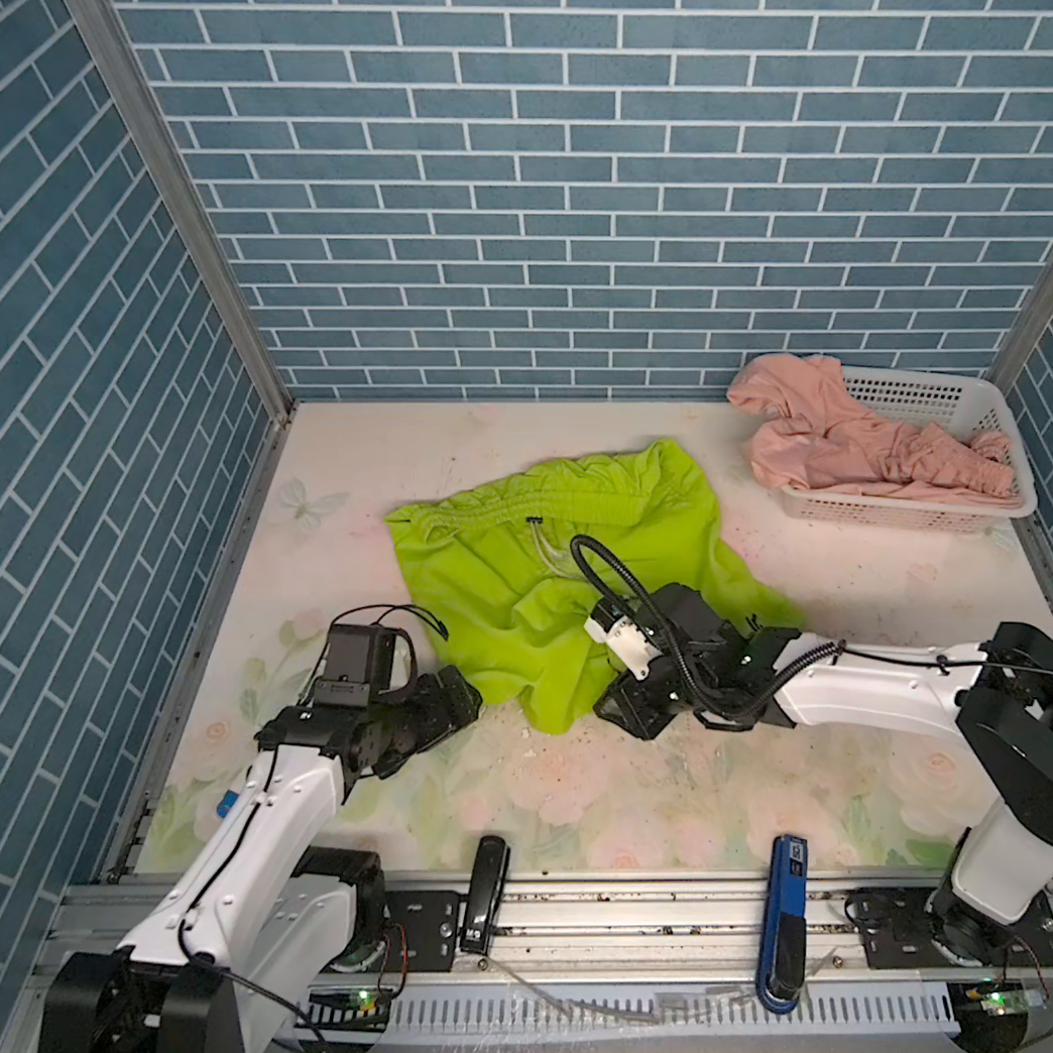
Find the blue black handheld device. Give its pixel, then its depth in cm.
(783, 945), 72.2 cm
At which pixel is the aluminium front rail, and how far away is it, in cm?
(639, 929), 76.8 cm
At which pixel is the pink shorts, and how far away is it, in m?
(803, 430), 1.102 m
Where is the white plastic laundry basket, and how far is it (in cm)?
(971, 404), 114.9 cm
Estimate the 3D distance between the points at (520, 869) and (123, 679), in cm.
51.9
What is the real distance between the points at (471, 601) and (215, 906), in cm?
52.2
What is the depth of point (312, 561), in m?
1.051
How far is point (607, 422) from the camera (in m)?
1.243
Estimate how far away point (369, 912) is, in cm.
66.8
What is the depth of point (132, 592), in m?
0.894
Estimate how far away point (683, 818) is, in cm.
83.0
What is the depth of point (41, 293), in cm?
75.5
